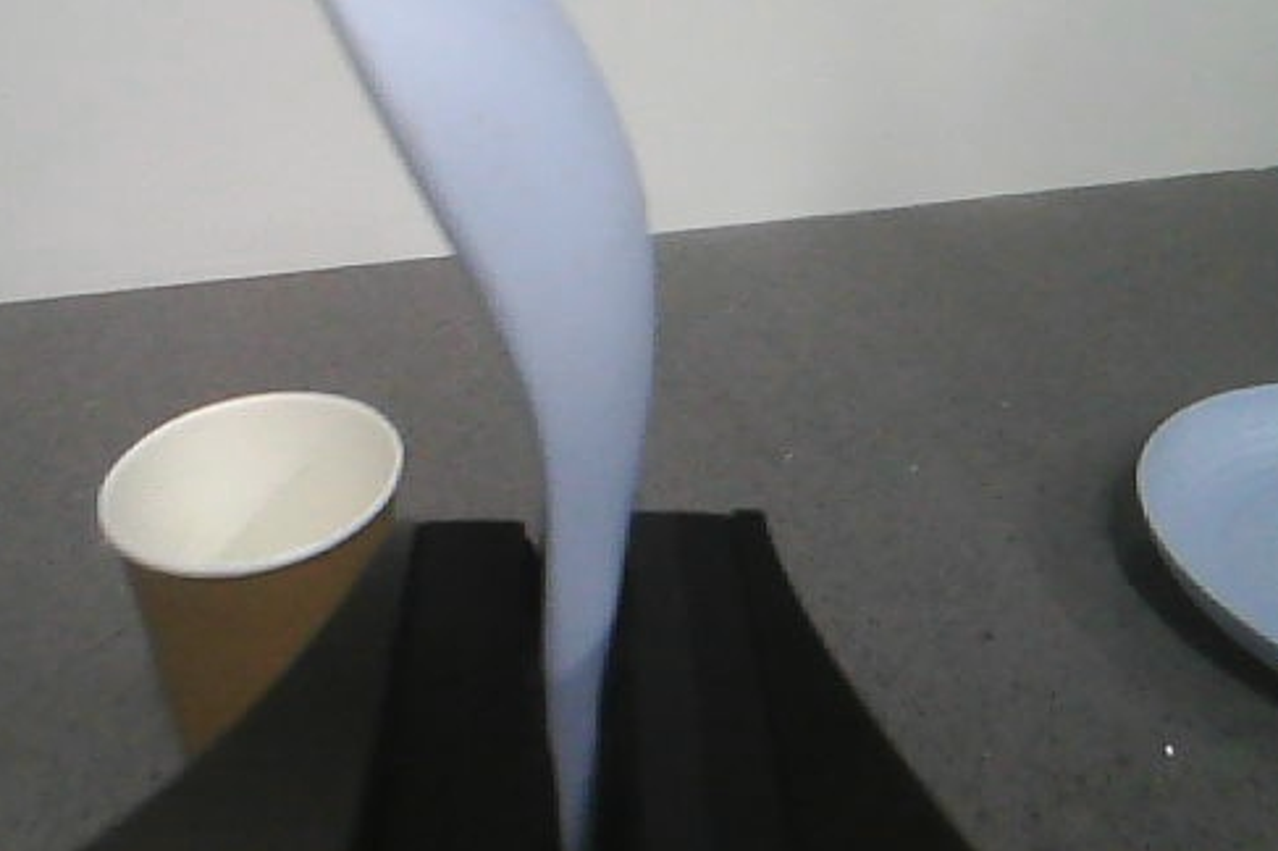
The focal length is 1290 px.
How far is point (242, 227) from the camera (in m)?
0.807
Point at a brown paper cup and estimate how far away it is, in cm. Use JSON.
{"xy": [245, 516], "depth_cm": 42.0}
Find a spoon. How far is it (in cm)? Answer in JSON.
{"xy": [489, 95], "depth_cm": 9.0}
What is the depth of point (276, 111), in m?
0.780
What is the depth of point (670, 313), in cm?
75.2
